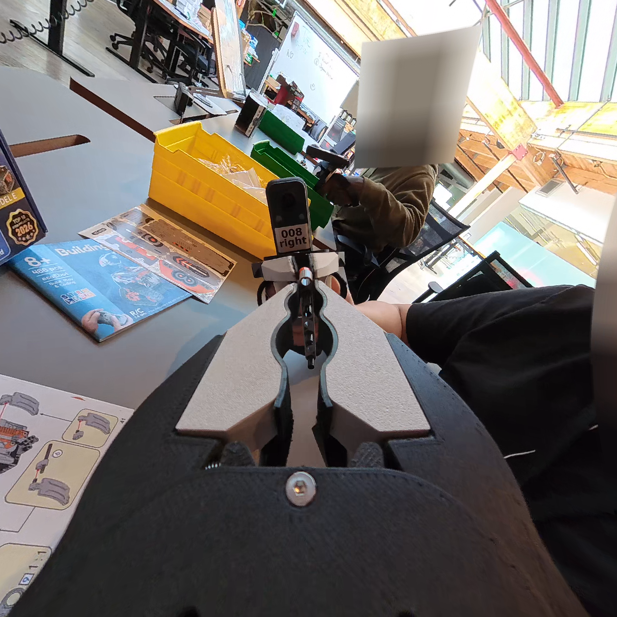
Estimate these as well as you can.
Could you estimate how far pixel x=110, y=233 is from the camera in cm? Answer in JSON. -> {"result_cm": 33.1}
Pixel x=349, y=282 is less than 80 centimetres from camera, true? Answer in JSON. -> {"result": false}
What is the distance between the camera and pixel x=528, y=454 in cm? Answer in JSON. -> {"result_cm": 27.9}
